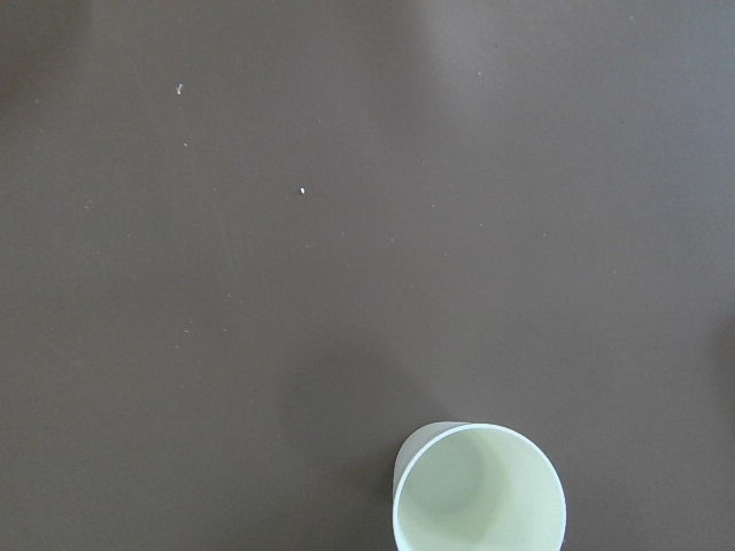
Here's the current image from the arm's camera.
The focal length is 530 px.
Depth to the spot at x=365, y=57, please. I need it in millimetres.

~344 millimetres

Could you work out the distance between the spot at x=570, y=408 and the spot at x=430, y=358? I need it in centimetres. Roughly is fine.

~9 centimetres

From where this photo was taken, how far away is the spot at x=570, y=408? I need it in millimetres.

~325 millimetres

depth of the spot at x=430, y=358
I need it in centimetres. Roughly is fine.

~32 centimetres

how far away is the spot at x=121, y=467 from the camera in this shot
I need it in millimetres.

~303 millimetres

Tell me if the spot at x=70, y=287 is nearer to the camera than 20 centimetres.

No

